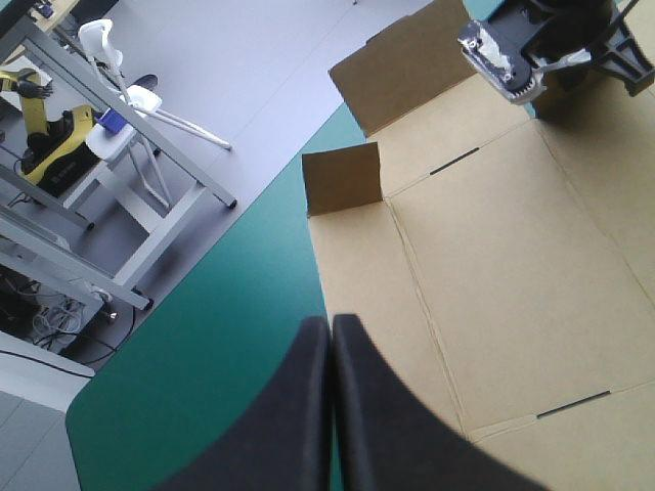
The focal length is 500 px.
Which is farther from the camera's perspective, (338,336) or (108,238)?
(108,238)

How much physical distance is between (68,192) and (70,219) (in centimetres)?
28.9

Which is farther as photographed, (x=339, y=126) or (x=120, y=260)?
(x=120, y=260)

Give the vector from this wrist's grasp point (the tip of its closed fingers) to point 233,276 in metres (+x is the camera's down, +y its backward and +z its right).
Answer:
(0.051, -0.612, -0.131)

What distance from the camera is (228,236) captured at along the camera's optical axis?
0.79 metres

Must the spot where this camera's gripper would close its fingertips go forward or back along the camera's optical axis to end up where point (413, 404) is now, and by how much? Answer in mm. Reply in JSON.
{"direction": "back", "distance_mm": 41}

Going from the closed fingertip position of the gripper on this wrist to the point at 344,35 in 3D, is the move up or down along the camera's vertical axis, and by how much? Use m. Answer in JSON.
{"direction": "up", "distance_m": 0.973}

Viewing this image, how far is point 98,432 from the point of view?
2.306 feet

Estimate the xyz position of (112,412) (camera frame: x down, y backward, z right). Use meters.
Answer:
(0.269, -0.711, -0.294)

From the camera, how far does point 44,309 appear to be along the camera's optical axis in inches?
90.29

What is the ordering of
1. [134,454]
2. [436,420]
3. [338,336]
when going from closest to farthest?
1. [436,420]
2. [338,336]
3. [134,454]

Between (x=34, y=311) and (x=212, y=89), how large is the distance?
1561 millimetres

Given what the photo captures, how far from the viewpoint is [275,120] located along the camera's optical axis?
2.50 meters

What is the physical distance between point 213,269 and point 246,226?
0.268 ft

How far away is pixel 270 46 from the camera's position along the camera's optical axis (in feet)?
9.69

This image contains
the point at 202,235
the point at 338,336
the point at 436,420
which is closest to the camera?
the point at 436,420

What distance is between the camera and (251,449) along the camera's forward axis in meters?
0.07

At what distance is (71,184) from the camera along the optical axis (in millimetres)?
3224

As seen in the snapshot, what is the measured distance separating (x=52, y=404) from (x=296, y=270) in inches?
52.44

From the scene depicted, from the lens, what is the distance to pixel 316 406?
80 millimetres

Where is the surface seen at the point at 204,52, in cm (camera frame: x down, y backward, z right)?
(-112.9, -342.8, -80.3)

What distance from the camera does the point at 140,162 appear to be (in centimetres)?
299.5

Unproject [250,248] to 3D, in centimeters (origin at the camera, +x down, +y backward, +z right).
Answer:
(4.2, -74.6, -10.8)

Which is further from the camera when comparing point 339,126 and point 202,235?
point 202,235

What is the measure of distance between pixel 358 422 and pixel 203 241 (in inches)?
89.98

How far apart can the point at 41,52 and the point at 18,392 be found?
1.10m

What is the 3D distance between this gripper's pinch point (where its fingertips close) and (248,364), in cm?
53.6
